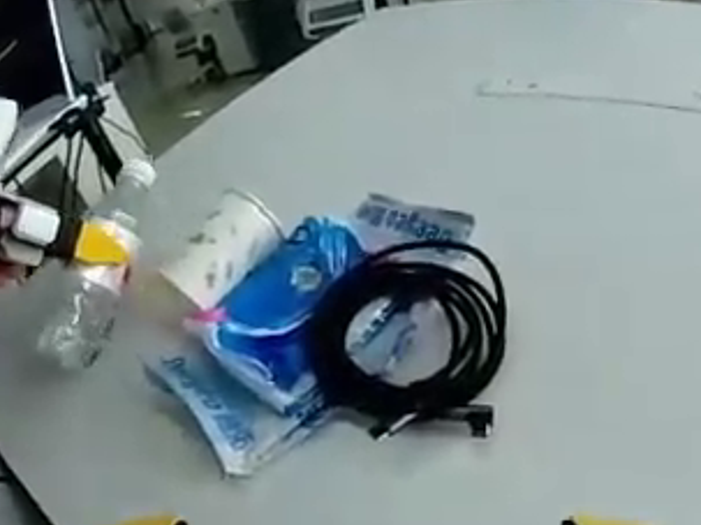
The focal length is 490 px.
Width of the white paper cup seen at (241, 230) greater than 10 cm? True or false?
false

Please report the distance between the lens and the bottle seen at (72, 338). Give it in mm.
approx. 331 mm

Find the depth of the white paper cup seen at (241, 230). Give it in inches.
approx. 12.8 in

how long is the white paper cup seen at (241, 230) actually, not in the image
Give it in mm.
approx. 89 mm

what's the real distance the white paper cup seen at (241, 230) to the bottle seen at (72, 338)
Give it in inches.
approx. 6.4 in

